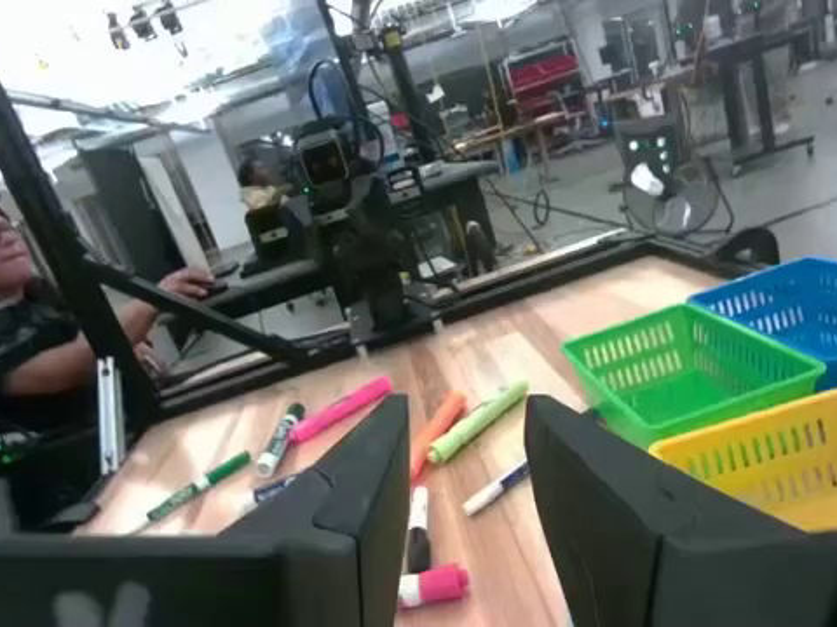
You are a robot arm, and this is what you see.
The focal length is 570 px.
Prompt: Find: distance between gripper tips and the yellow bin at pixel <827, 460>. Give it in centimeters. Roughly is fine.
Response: 29 cm

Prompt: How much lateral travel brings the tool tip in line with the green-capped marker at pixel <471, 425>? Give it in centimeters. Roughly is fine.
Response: 4 cm to the right

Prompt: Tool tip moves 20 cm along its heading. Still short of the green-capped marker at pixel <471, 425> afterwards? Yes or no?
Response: yes

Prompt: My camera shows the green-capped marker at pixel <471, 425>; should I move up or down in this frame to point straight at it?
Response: down

